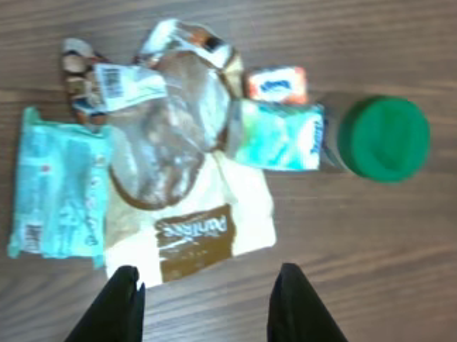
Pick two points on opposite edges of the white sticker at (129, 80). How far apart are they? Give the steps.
Real size ~ 4.7 cm
Endpoints: (100, 88), (159, 74)
Size in the image = sqrt((159 - 100)**2 + (88 - 74)**2) = 61 px
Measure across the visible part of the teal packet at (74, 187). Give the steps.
Real size ~ 7.1 cm
Endpoints: (16, 181), (106, 191)
Size in the image = sqrt((106 - 16)**2 + (191 - 181)**2) = 91 px
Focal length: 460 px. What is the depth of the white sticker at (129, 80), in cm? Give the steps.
Depth = focal length * real size / size in the image = 460 * 4.7 / 61 = 35.4 cm
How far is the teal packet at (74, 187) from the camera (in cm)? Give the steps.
Depth = focal length * real size / size in the image = 460 * 7.1 / 91 = 35.9 cm
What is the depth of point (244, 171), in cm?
40.2
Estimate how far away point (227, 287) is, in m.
0.425
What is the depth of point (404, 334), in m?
0.458
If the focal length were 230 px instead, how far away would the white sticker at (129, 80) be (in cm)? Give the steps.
Depth = focal length * real size / size in the image = 230 * 4.7 / 61 = 17.7 cm
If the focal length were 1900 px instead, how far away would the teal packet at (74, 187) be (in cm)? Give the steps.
Depth = focal length * real size / size in the image = 1900 * 7.1 / 91 = 148.2 cm
